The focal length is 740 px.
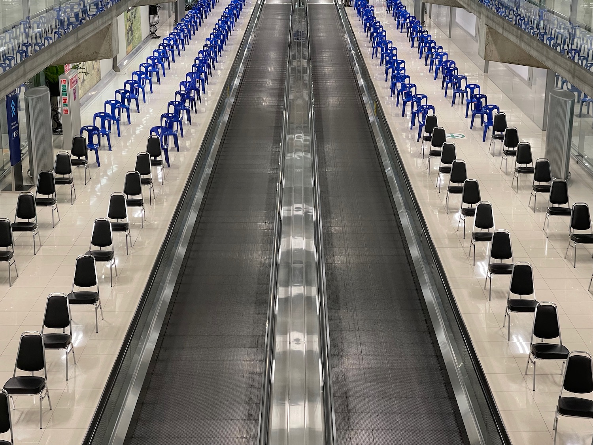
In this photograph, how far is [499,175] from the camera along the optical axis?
14242 mm

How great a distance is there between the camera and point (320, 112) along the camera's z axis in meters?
18.6

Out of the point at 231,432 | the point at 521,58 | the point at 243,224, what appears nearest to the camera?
the point at 231,432

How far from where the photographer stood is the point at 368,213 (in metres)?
12.6

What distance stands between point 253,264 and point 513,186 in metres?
5.54

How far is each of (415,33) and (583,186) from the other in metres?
15.1

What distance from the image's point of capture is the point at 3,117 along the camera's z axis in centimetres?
1436

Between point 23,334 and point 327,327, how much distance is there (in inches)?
125

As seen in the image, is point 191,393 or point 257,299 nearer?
point 191,393

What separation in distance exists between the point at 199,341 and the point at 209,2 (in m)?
29.6

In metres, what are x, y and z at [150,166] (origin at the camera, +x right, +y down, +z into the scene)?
(-2.58, -0.99, 13.03)

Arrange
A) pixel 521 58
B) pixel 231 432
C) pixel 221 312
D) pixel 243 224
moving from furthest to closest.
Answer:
pixel 521 58
pixel 243 224
pixel 221 312
pixel 231 432

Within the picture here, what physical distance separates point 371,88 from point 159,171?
7.18m

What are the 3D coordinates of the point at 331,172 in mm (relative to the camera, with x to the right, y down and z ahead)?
(689, -981, 14508)

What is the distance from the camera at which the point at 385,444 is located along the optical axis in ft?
23.3

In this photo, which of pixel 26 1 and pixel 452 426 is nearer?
pixel 452 426

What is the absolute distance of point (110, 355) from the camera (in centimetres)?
840

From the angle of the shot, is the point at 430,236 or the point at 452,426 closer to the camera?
the point at 452,426

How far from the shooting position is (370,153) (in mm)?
15445

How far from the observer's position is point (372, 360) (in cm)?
850

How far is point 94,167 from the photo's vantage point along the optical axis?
1471 centimetres

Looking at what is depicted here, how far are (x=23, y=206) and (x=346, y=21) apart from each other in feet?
71.2

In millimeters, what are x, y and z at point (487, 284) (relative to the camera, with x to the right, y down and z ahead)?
(2604, 840, 10039)
